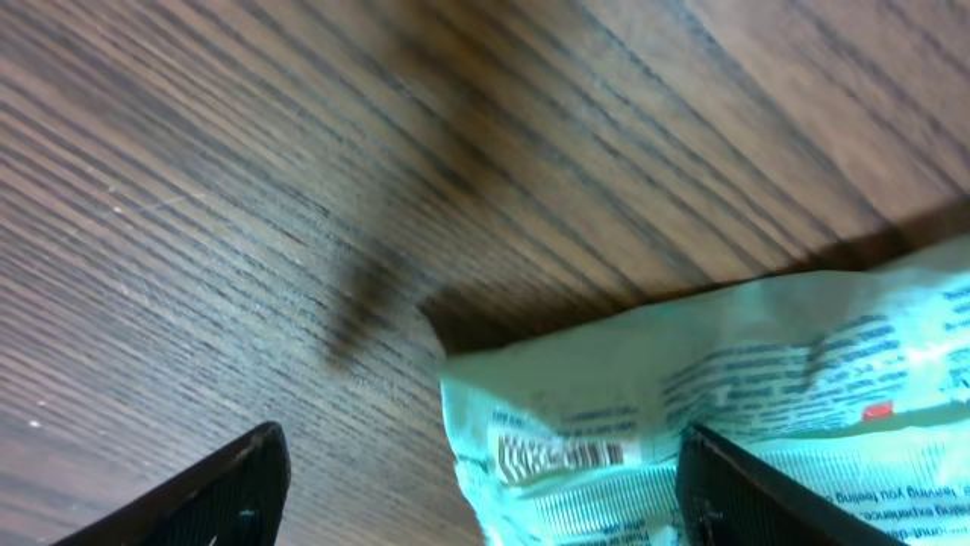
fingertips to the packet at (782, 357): 6.1 centimetres.
